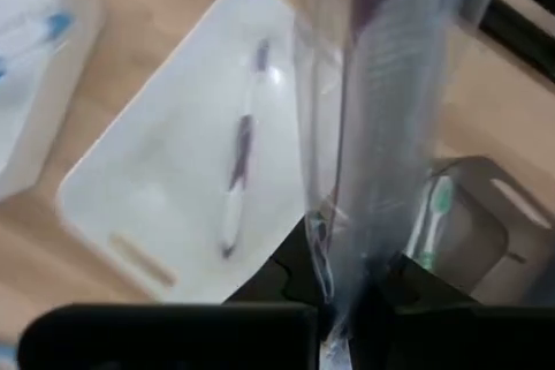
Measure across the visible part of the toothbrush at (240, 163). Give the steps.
Actual size ≈ 18.2 cm
Edges: (225, 257), (262, 40)
Size in the image = √((262 - 225)² + (257 - 40)²) = 220 px
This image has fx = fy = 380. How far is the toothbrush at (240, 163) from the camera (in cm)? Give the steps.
Depth = focal length · actual size / size in the image = 380 · 18.2 / 220 = 31.4 cm
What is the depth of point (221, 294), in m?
0.326
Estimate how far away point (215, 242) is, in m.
0.318
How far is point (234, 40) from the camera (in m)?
0.298
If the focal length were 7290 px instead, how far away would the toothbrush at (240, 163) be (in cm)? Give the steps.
Depth = focal length · actual size / size in the image = 7290 · 18.2 / 220 = 603.1 cm
